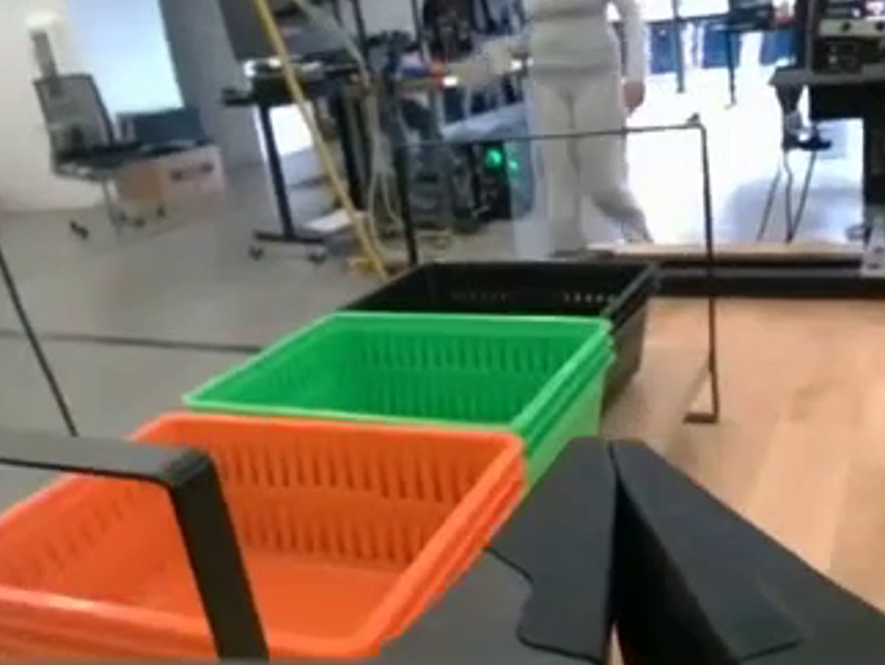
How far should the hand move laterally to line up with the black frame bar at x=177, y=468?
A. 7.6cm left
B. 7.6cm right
A

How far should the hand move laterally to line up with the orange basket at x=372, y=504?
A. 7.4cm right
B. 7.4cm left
B

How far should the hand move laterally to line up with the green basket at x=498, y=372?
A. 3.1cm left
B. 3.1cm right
A

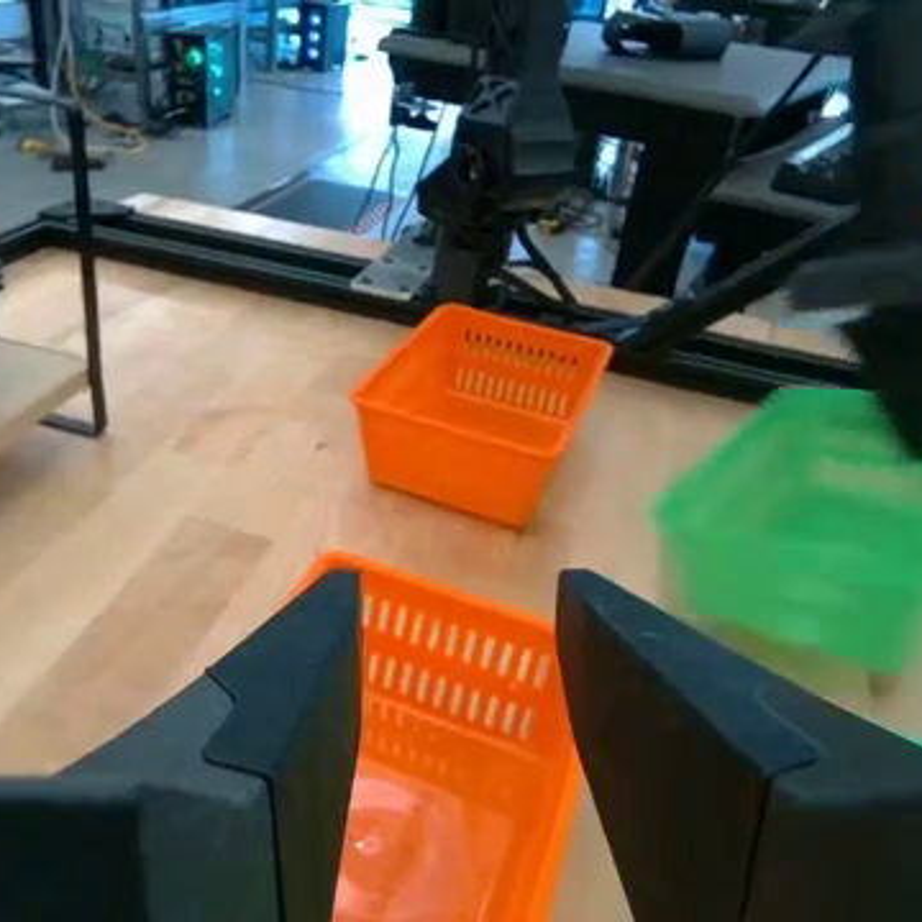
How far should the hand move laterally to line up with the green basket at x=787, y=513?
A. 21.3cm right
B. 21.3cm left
A

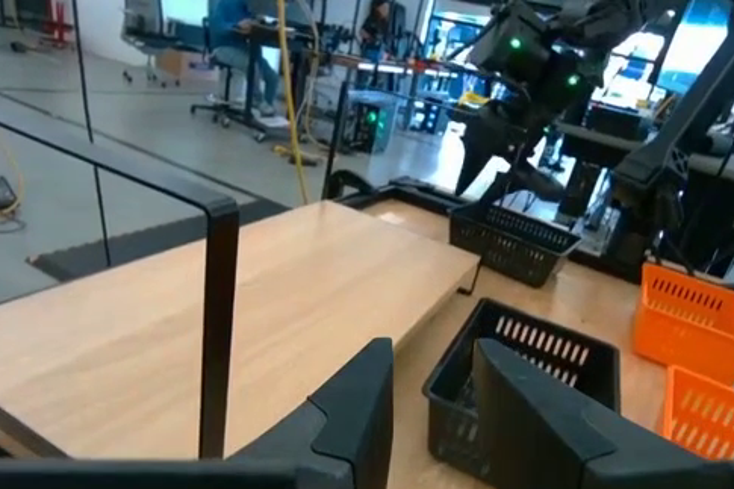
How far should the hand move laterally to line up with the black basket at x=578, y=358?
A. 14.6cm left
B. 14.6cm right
B

